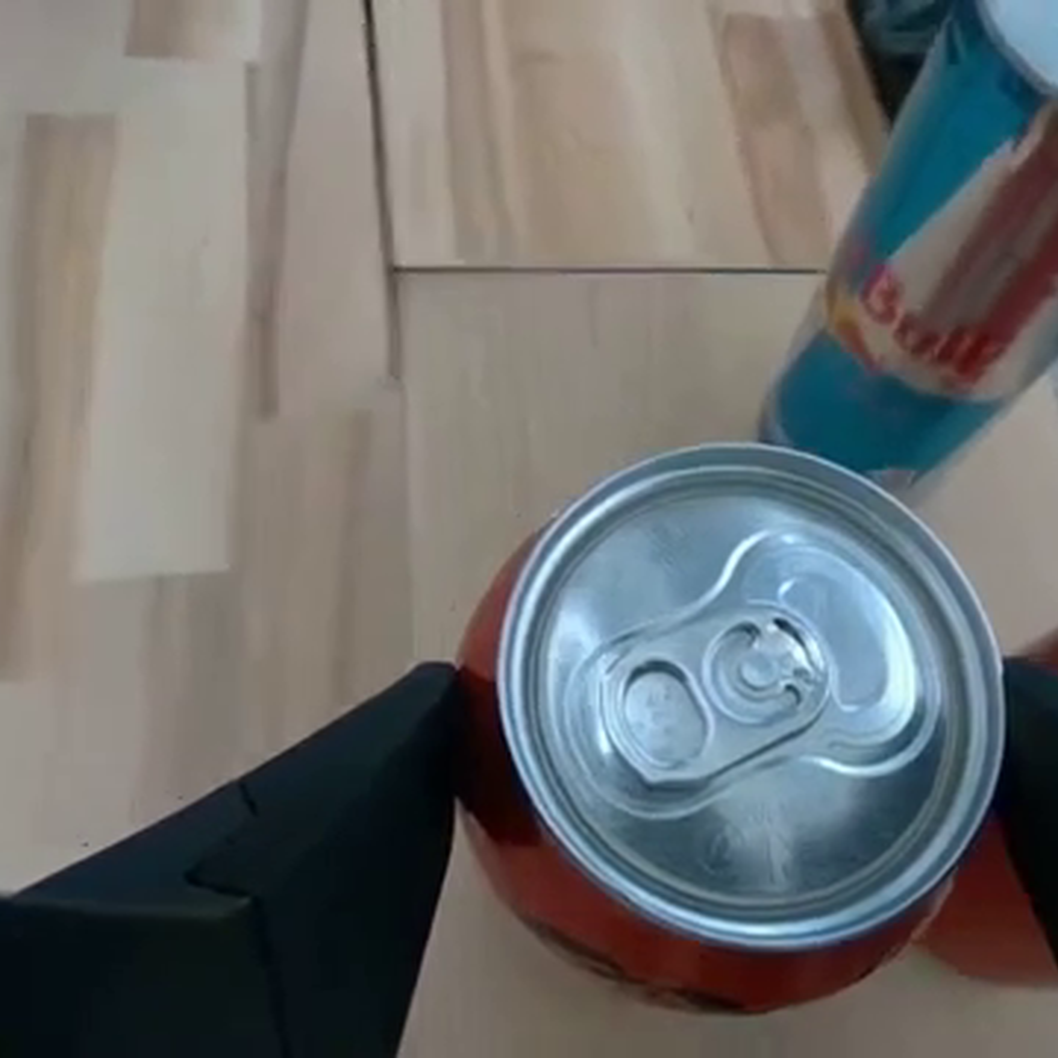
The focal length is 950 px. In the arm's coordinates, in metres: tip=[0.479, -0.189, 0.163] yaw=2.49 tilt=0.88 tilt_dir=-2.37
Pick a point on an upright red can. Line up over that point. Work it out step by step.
Upright red can: at (724, 733)
Where the gripper would land: (735, 695)
Error right in the picture ≈ -0.005 m
Error up in the picture ≈ -0.008 m
Picture right, in the arm's axes = (cos(yaw), sin(yaw)) = (cos(2.49), sin(2.49)) = (-0.795, 0.606)
Picture up, in the arm's axes = (-sin(yaw), cos(yaw)) = (-0.606, -0.795)
Move = error right · picture right + error up · picture up = -0.005 · (-0.795, 0.606) + (-0.008) · (-0.606, -0.795) = (0.009, 0.003) m
Goal = tip + move = (0.479, -0.189) + (0.009, 0.003) = (0.488, -0.186) m
Length of the move = √(0.009² + 0.003²) = 0.009 m
Lined up before the move (within 0.02 m)? 0.009 < 0.02, so yes
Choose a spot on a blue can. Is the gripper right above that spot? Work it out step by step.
Blue can: at (1003, 251)
Where the gripper would land: (735, 695)
Error right in the picture ≈ 0.051 m
Error up in the picture ≈ 0.083 m
Picture right, in the arm's axes = (cos(yaw), sin(yaw)) = (cos(2.49), sin(2.49)) = (-0.795, 0.606)
Picture up, in the arm's axes = (-sin(yaw), cos(yaw)) = (-0.606, -0.795)
Move = error right · picture right + error up · picture up = 0.051 · (-0.795, 0.606) + 0.083 · (-0.606, -0.795) = (-0.091, -0.035) m
Goal = tip + move = (0.479, -0.189) + (-0.091, -0.035) = (0.388, -0.224) m
Length of the move = √((-0.091)² + (-0.035)²) = 0.097 m
Lined up (within 0.02 m)? 0.097 ≥ 0.02, so no
